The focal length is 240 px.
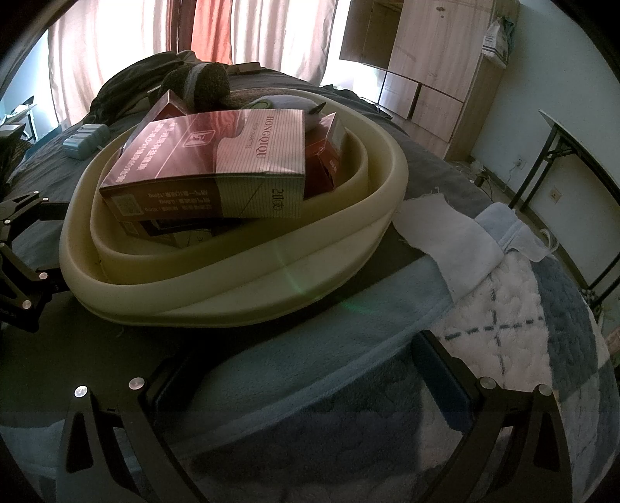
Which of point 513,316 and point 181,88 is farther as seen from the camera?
point 181,88

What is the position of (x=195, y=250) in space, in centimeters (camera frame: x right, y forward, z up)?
(-5.0, 9.4, 0.6)

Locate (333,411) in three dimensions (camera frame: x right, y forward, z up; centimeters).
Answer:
(0.9, 9.1, -6.6)

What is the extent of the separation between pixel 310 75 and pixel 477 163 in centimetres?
159.1

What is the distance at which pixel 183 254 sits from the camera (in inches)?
3.63

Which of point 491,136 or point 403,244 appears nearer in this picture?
point 403,244

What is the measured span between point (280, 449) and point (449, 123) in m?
1.818

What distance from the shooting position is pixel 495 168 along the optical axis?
53.87 inches

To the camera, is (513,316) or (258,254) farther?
(513,316)

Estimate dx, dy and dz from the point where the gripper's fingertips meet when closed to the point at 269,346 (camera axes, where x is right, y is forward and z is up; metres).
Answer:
(-0.022, -0.022, -0.003)

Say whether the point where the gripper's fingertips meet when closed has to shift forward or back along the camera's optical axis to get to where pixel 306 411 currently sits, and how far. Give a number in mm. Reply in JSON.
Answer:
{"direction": "back", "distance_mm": 39}

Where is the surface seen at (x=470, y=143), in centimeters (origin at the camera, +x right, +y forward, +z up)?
(124.3, 139.5, 94.8)

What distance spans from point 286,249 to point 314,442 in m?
0.084

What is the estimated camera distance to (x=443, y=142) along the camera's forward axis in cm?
134.8

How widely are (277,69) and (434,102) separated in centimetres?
125.4

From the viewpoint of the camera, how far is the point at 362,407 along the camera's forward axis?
93 mm

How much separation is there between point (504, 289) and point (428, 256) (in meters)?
0.069

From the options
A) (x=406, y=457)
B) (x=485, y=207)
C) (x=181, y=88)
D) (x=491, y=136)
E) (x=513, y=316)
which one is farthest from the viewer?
(x=491, y=136)

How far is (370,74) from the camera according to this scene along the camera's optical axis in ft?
5.103

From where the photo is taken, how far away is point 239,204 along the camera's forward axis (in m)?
0.088

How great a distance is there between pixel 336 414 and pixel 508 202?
6.204 feet

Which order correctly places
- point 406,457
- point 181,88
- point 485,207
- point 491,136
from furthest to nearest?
point 491,136
point 485,207
point 181,88
point 406,457

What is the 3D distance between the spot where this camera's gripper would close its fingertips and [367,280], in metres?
0.040

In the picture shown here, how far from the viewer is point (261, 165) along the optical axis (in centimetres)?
7.9

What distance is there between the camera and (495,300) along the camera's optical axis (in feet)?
0.418

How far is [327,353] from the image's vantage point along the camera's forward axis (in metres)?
0.107

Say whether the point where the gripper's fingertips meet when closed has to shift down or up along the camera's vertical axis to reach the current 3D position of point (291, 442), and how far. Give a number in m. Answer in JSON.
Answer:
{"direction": "down", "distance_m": 0.041}
